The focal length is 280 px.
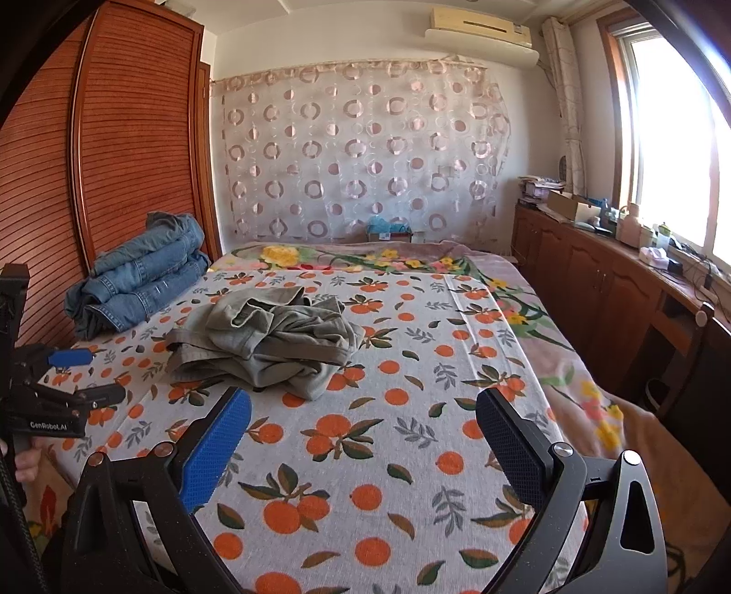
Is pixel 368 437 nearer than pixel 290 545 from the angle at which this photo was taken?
No

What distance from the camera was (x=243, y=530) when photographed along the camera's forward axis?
0.15m

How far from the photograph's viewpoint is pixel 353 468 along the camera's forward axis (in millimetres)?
210

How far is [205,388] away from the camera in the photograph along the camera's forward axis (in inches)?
11.39

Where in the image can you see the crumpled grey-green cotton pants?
(270, 341)

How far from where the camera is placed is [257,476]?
19.6cm

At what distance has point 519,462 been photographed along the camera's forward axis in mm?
76

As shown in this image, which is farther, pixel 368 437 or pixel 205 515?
pixel 368 437

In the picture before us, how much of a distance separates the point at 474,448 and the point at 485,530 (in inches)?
3.20

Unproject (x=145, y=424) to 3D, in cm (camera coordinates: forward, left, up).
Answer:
(22.7, 23.5, -12.2)

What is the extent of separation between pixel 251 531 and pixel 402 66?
1.81 m

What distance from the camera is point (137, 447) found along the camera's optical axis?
196 mm

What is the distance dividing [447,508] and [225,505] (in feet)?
0.56

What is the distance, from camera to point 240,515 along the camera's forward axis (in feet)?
0.53

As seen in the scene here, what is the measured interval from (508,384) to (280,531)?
0.903ft

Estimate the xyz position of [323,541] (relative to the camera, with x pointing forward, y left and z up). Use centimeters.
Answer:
(15.0, 2.7, -15.8)

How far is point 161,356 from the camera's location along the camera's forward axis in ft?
1.12
